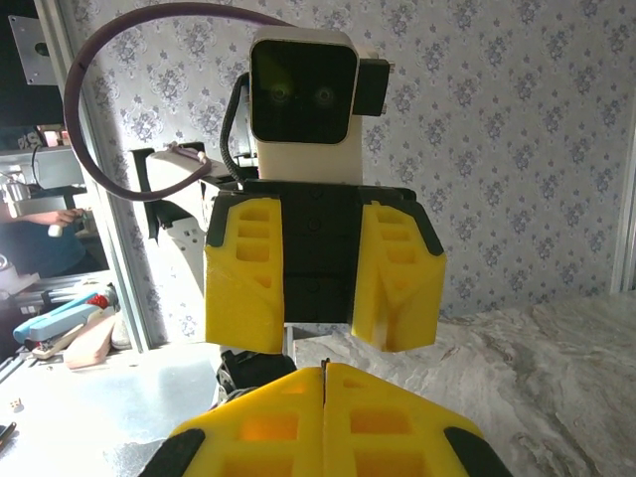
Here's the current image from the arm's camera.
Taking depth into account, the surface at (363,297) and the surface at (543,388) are 54 centimetres apart.
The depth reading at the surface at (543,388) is 55 centimetres.
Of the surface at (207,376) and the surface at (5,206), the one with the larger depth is the surface at (5,206).
